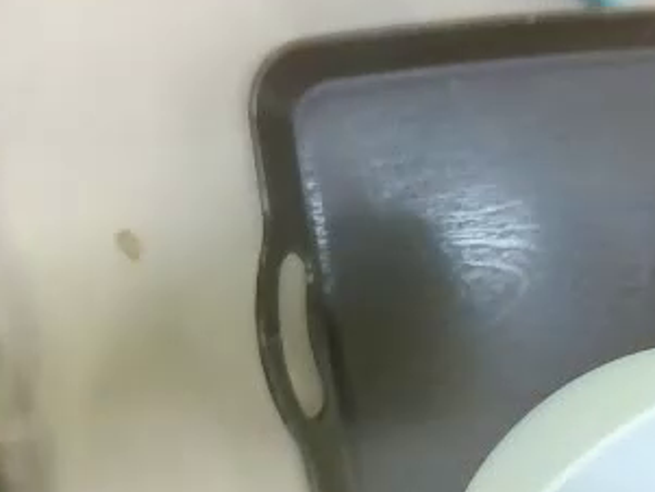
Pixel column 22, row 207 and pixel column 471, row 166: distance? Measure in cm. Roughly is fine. ~23 cm
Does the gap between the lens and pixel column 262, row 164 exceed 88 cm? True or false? false
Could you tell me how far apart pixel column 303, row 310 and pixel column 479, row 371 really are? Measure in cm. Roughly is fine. ~10 cm
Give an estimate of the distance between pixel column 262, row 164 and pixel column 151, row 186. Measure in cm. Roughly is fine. ~6 cm
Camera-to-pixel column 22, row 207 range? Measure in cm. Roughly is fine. ~39 cm
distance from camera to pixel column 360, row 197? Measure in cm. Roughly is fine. ~40 cm
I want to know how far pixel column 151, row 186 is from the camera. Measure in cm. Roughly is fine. ~40 cm
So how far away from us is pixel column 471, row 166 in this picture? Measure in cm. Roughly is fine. ~40 cm
